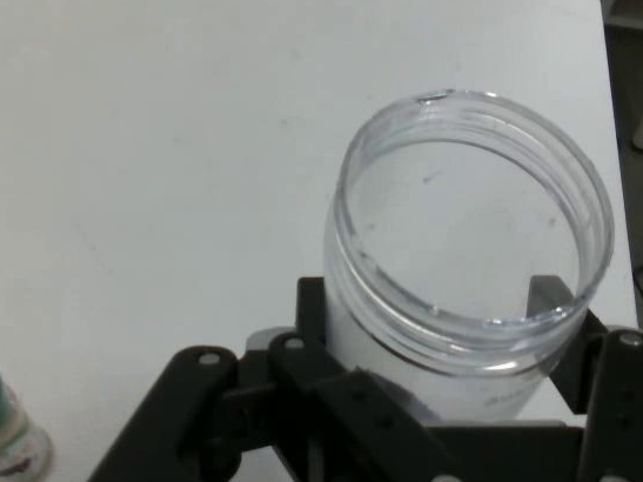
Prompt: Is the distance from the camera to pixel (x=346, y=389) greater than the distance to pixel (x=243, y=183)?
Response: no

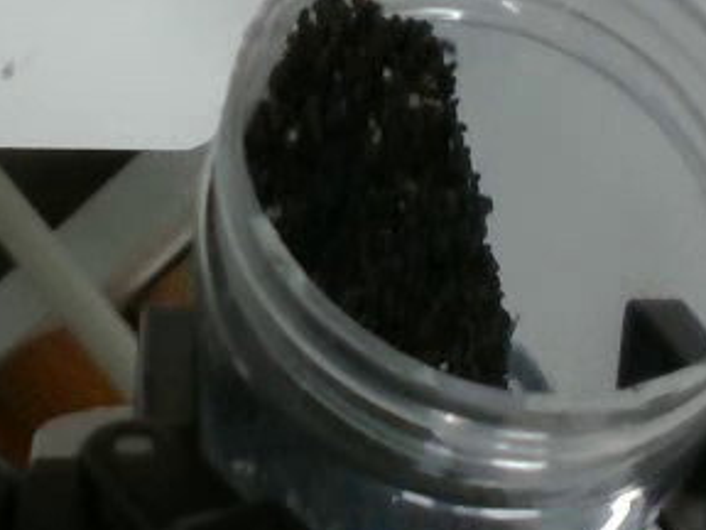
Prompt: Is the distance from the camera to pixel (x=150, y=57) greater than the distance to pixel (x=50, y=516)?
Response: yes

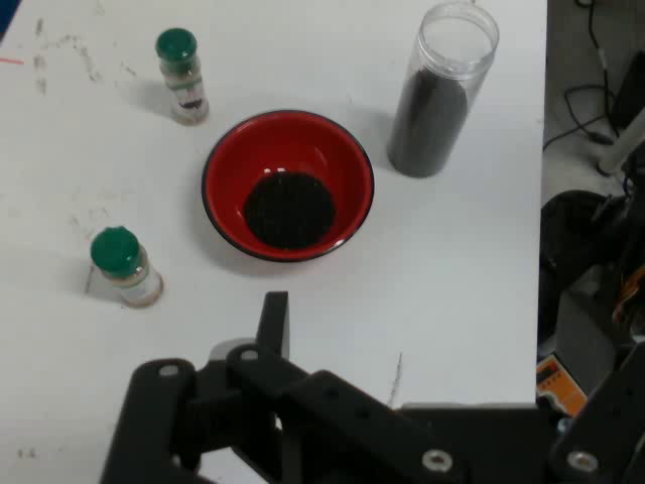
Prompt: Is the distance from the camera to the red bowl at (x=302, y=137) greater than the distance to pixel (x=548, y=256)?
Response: no

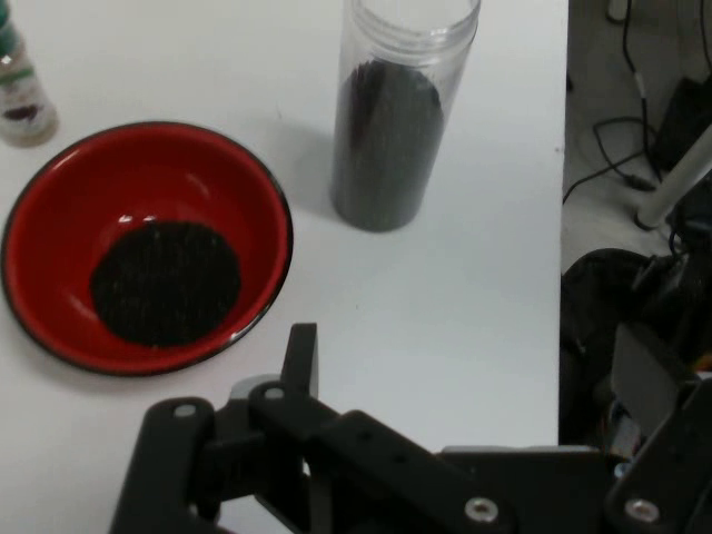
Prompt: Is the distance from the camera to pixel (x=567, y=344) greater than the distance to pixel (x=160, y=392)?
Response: yes

